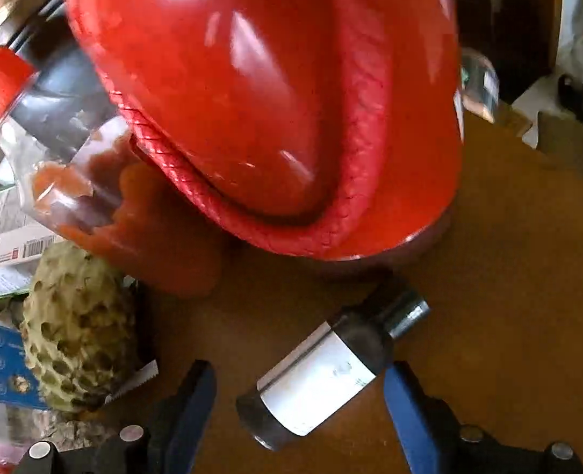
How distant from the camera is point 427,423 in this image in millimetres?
73

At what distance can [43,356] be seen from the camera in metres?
0.151

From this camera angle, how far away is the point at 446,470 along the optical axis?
2.15 inches

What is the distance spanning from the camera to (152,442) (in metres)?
0.066

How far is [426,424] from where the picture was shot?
73 millimetres

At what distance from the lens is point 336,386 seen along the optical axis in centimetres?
10.7

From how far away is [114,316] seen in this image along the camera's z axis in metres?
0.181

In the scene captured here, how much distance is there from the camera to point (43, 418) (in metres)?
0.172

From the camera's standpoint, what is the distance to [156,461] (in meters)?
0.059
